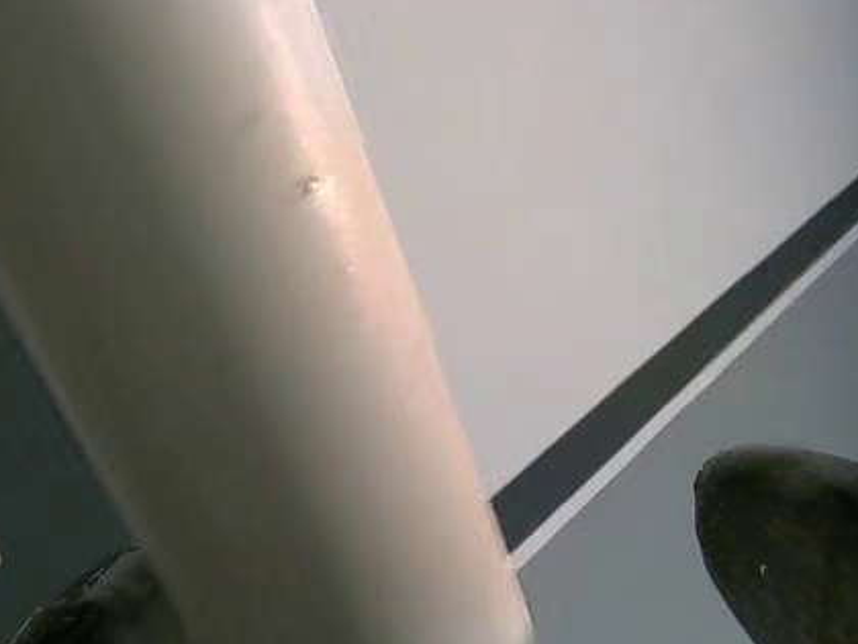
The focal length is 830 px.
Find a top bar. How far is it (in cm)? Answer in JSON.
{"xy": [233, 356], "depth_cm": 6.2}
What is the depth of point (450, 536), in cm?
7.5
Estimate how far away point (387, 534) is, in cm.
7.0
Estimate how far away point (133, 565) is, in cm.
7.9
